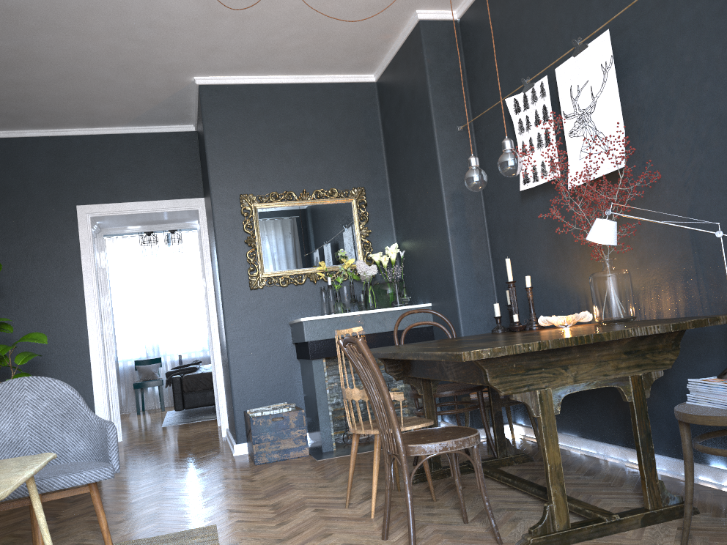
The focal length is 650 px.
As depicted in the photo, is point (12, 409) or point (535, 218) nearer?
point (12, 409)

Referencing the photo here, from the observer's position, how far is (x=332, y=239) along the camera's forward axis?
5.37 meters

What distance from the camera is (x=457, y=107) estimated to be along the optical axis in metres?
4.60

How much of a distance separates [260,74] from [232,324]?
80.6 inches

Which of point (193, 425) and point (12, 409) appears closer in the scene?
point (12, 409)

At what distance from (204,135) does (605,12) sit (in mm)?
3211

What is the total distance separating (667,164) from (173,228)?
5440 mm

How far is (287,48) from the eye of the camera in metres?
4.92

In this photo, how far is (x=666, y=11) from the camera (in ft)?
9.08

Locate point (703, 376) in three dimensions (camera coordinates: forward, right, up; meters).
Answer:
(2.75, 1.44, -0.44)

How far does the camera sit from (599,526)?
229 cm

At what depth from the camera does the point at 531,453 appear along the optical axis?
148 inches

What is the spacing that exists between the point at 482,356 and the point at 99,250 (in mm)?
5727

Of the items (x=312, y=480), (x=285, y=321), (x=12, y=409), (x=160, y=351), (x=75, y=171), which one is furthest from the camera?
(x=160, y=351)

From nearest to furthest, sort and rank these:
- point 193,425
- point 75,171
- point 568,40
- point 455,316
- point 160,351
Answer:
1. point 568,40
2. point 455,316
3. point 75,171
4. point 193,425
5. point 160,351

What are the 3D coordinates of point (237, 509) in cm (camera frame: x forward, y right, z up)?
(332, -65, -122)

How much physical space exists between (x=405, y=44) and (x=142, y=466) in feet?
12.4

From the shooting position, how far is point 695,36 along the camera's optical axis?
2.63m

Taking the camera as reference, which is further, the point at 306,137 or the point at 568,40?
the point at 306,137

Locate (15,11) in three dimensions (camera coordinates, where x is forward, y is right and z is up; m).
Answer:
(3.96, -2.11, 1.58)

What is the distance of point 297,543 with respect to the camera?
2.65 metres

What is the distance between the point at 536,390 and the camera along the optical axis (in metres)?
2.31

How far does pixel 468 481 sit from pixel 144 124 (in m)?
4.58
